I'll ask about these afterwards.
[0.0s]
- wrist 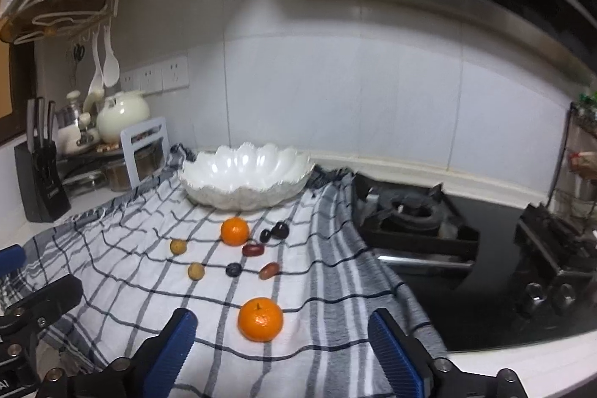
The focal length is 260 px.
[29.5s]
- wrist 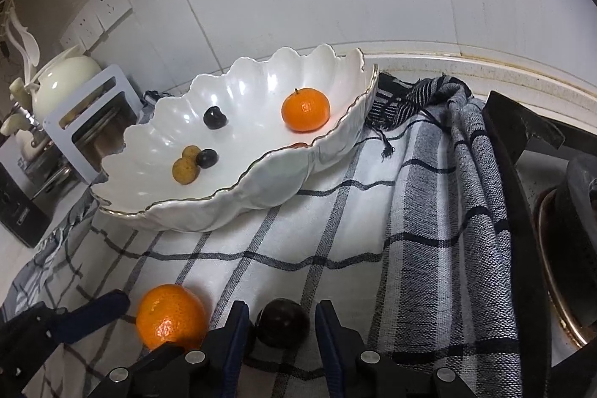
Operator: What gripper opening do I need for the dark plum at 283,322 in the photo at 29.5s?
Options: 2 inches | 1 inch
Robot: 1 inch
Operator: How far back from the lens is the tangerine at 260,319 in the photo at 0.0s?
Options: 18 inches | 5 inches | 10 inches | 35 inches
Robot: 10 inches
